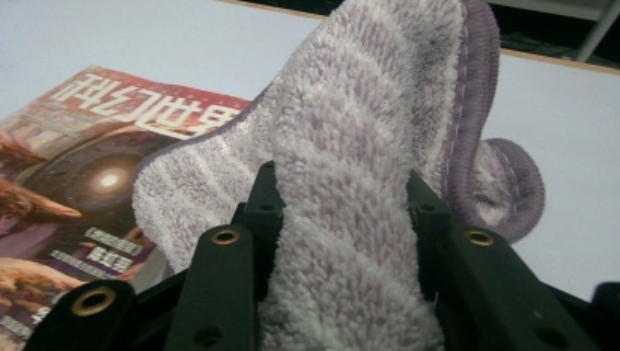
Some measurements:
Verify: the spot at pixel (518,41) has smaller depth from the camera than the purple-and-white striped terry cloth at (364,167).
no

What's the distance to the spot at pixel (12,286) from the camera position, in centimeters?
approximately 15.9 centimeters

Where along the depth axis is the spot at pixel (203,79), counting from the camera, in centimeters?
approximately 29.5 centimeters

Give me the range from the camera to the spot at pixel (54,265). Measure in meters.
approximately 0.166 meters

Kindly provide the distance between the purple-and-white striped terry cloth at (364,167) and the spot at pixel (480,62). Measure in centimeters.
approximately 5.8 centimeters

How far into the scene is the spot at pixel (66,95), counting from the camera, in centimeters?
approximately 26.5 centimeters

